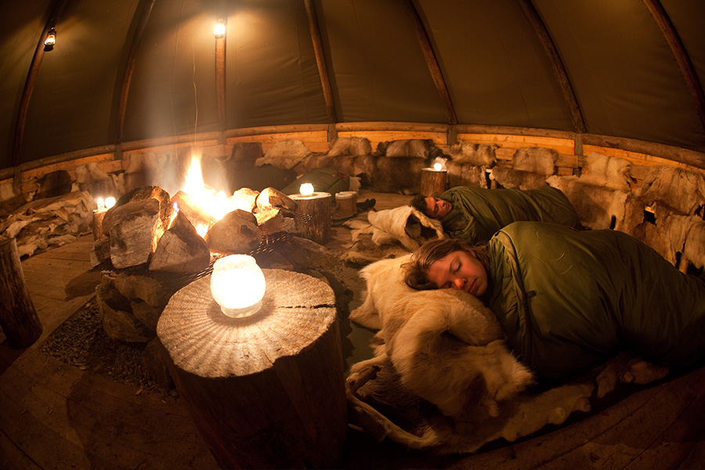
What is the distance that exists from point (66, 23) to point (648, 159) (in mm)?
7316

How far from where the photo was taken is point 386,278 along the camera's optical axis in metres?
2.37

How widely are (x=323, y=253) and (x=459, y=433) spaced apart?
175 centimetres

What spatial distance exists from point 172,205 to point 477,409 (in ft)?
8.14

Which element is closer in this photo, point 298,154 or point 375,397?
point 375,397

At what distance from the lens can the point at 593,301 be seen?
170 centimetres

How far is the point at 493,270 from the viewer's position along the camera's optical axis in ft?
6.72

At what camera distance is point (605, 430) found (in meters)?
1.56

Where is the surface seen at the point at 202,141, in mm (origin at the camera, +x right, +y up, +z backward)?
(-3069, 1915, -7121)

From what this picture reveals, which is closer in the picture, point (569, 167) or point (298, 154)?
point (569, 167)

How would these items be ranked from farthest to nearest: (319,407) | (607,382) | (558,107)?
(558,107) → (607,382) → (319,407)

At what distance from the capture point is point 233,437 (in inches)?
49.8

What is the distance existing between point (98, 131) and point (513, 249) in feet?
23.2

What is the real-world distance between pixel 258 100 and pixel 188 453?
644cm

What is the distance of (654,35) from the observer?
3.12 metres

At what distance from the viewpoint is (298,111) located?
22.7 ft

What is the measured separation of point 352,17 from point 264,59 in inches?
71.4

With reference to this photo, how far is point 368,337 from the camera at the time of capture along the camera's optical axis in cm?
236

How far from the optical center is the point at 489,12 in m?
4.41

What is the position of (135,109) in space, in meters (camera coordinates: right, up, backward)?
(-3.97, 2.29, -6.35)

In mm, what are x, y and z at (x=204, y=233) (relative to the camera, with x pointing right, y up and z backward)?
(-1172, 16, -2764)

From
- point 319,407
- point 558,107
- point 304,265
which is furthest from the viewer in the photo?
point 558,107

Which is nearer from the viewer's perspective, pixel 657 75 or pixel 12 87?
pixel 657 75
